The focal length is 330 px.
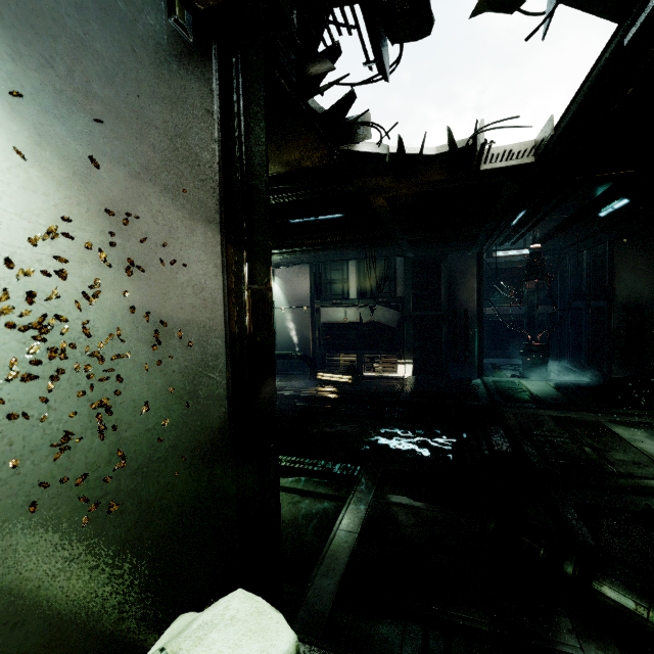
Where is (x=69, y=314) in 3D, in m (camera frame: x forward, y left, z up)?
(0.96, 0.75, 0.04)

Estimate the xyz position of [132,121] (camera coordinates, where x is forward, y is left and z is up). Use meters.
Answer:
(1.16, 0.69, 0.73)

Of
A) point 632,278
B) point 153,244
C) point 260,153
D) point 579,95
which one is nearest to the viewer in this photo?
point 153,244

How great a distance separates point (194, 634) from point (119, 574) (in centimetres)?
48

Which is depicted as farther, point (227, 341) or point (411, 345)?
point (411, 345)

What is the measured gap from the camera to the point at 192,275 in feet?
4.71

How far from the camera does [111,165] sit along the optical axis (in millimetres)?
1086

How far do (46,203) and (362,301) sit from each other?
11717 mm

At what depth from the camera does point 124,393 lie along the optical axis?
1.12 meters

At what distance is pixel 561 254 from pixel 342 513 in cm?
1408

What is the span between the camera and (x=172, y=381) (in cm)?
132

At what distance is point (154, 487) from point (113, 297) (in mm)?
724

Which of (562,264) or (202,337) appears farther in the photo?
(562,264)

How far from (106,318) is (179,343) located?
12.8 inches

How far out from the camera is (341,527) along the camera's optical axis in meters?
3.68

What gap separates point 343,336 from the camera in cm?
1266

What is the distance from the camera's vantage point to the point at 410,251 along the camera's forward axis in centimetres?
1061

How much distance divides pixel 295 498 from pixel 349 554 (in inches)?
53.2

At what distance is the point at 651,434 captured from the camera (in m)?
5.98

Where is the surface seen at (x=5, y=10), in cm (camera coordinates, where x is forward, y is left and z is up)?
(82, 81, 80)

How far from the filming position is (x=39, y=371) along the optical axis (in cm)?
89

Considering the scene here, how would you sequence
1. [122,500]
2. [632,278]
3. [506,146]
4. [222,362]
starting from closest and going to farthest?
[122,500] < [222,362] < [506,146] < [632,278]

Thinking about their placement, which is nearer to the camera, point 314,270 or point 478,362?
point 478,362
